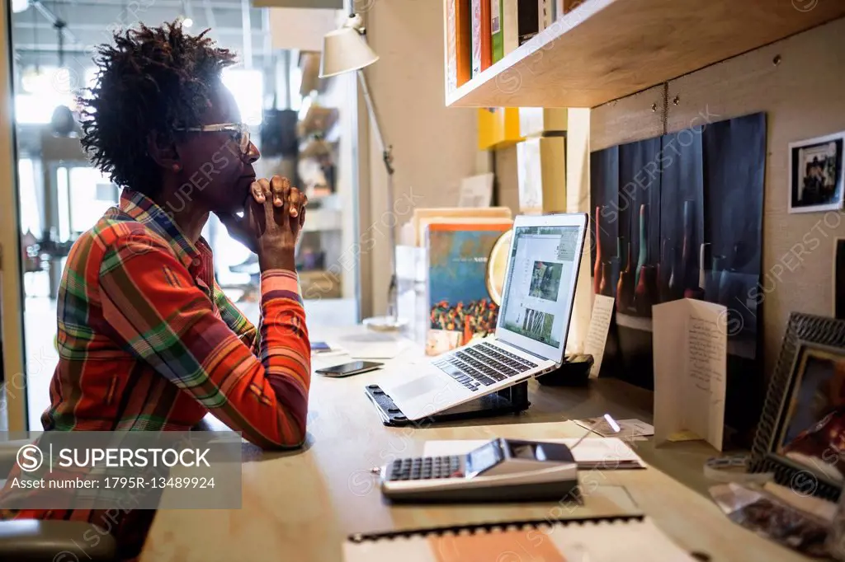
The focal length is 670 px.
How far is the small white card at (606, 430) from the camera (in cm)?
110.2
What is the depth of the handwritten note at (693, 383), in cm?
102.1
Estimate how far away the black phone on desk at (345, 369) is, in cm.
162.2
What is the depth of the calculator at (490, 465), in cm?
80.4
